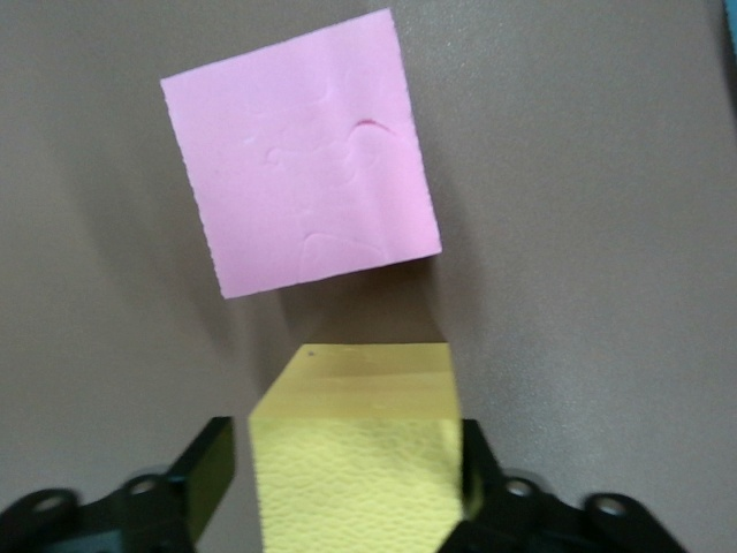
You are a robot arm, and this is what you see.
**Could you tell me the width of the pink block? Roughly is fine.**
About 6 cm.

